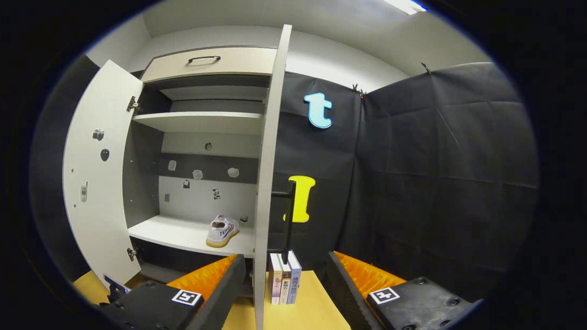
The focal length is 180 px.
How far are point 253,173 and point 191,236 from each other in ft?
1.30

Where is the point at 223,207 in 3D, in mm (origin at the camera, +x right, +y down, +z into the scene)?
(-310, 211, 692)

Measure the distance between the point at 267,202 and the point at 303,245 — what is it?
97.8cm

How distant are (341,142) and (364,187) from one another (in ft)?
1.18

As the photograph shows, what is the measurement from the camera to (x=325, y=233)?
3.420 feet

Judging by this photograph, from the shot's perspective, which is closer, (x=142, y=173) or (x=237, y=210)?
(x=142, y=173)

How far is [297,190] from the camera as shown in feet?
3.28

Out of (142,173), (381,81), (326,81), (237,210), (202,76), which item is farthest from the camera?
(381,81)

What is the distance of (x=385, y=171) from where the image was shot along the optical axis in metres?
0.85

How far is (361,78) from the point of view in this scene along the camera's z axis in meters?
1.22

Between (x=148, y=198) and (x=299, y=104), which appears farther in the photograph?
(x=299, y=104)

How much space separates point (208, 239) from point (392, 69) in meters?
2.21

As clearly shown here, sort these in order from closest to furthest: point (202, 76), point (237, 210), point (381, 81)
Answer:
point (202, 76), point (237, 210), point (381, 81)

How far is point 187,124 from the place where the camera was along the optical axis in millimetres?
526

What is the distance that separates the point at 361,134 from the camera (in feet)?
3.59

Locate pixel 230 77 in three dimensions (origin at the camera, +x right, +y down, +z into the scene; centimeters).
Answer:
(-19.3, -32.3, 45.7)

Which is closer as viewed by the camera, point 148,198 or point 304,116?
point 148,198

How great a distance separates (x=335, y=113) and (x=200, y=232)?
42.83 inches

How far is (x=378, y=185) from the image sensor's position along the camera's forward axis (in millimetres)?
879

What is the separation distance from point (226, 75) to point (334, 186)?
0.91 meters

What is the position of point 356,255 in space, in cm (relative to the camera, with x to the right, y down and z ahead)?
(40.5, 62.9, 87.8)

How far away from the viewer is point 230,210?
699 mm

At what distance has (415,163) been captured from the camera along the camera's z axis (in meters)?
0.67
